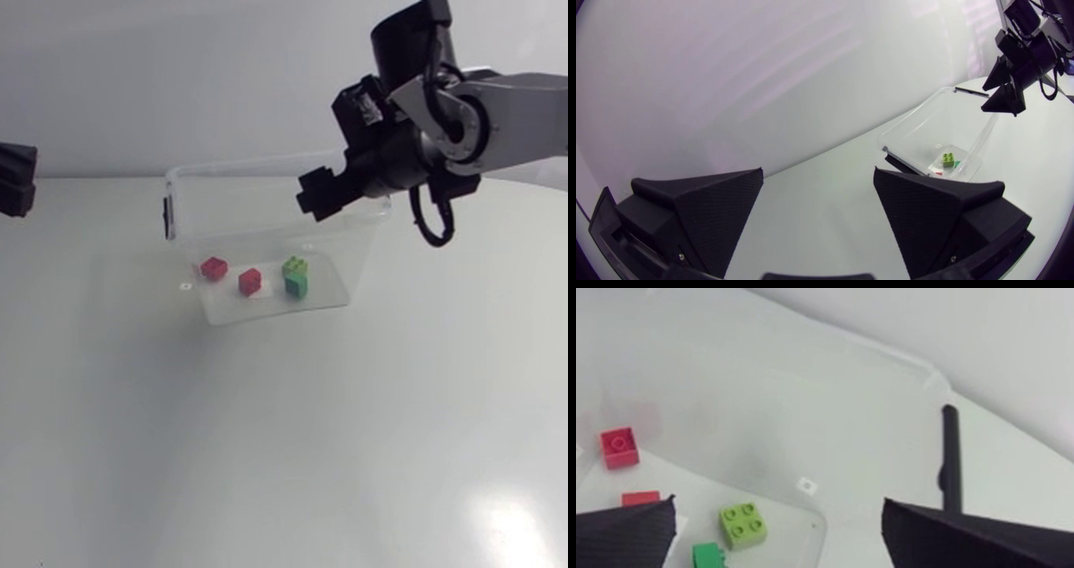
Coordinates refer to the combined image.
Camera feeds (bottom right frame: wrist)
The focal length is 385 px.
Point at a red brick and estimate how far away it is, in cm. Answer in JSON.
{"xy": [618, 443], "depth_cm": 33.9}
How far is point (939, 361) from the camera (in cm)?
52.6
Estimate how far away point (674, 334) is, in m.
0.265
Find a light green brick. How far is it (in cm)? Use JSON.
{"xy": [748, 523], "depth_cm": 30.9}
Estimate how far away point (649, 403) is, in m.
0.317
